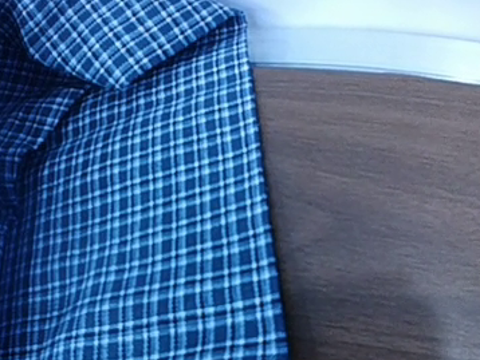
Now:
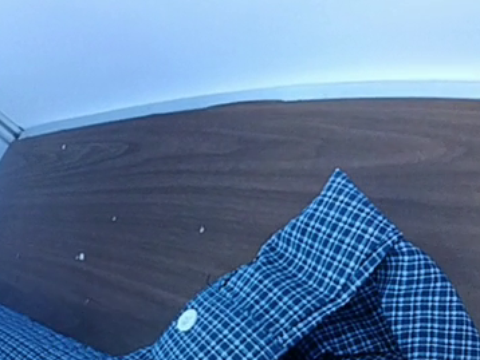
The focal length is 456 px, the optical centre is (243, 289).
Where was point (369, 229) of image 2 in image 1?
moved
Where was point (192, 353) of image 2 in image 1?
moved
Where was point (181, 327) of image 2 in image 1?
moved
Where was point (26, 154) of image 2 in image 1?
out of view
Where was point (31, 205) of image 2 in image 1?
out of view
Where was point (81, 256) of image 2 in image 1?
out of view
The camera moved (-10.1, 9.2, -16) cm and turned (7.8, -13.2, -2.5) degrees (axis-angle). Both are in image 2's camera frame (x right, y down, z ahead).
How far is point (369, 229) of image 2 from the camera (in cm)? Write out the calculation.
Same point in image 1: it moved, so can't triangulate
Depth by eye ≈ 18.5 cm
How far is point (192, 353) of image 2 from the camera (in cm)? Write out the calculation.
Same point in image 1: it moved, so can't triangulate
Depth by eye ≈ 19.2 cm
